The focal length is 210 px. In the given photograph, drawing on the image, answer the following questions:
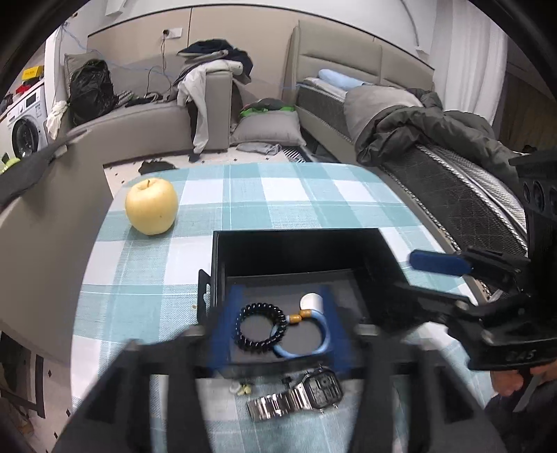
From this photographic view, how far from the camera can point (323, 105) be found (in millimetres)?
1144

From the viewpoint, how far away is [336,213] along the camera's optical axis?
0.349 m

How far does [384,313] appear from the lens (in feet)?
0.645

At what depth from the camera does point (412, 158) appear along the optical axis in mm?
616

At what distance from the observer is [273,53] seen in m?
1.283

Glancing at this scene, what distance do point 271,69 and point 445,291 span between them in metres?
1.890

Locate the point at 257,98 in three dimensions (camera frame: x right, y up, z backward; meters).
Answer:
(-0.178, 1.186, -1.537)

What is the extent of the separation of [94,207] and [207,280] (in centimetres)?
31.5

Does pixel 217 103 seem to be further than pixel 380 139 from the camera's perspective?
Yes

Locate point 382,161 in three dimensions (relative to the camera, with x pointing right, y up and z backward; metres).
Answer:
(0.391, 0.287, -0.707)

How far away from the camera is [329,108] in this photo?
1086mm

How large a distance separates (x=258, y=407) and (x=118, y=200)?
38.6 cm

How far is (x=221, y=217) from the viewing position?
306mm

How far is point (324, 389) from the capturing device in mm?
148

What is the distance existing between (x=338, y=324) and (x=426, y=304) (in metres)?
0.059

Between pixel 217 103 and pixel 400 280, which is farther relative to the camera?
pixel 217 103

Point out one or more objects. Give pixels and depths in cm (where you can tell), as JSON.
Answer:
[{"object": "black tray", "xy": [296, 240], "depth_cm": 21.0}, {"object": "black bracelet", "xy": [261, 329]}]

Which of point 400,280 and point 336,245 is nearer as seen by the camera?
point 400,280
